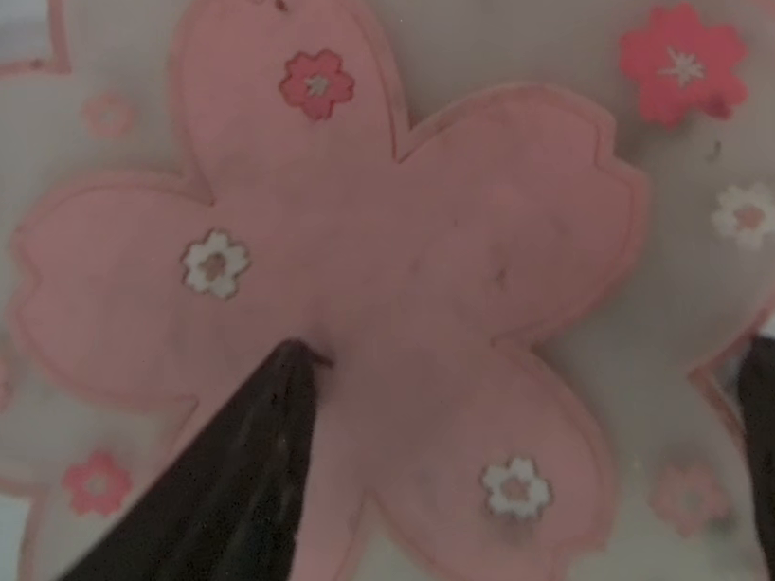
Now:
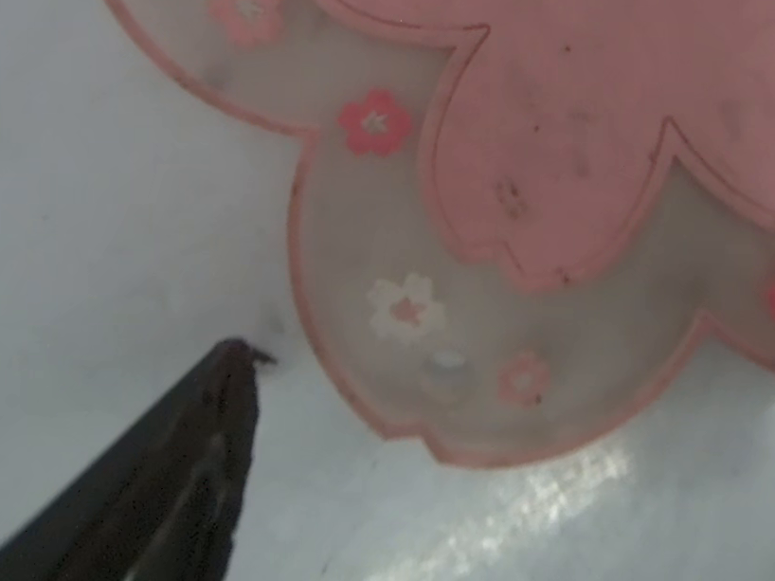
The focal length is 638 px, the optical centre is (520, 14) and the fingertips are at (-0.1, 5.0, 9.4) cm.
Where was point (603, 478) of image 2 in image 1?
out of view
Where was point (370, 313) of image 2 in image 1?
out of view
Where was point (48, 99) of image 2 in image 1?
out of view
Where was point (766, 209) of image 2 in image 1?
[463, 580]
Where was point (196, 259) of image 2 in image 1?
out of view
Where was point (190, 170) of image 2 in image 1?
out of view
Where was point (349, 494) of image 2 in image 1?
out of view
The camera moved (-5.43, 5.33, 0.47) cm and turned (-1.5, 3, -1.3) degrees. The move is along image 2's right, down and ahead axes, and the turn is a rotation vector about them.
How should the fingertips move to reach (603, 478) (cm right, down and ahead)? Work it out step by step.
In image 1: out of view, so can't triangulate
Depth ≈ 10.2 cm
Right of the camera ≈ 1.3 cm
Down from the camera ≈ 7.0 cm
Offset = (right, down, depth) - fingertips = (1.3, 7.0, 10.2) - (-0.1, 5.0, 9.4) = (1.4, 2.0, 0.8) cm
Would closing now pinch that exact spot? no
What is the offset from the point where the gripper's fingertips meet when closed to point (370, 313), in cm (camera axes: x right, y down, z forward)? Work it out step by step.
In image 1: out of view, so can't triangulate
Depth ≈ 10.0 cm
Right of the camera ≈ -2.3 cm
Down from the camera ≈ 4.4 cm
Offset = (right, down, depth) - fingertips = (-2.3, 4.4, 10.0) - (-0.1, 5.0, 9.4) = (-2.2, -0.6, 0.6) cm
Would closing now pinch that exact spot? maybe
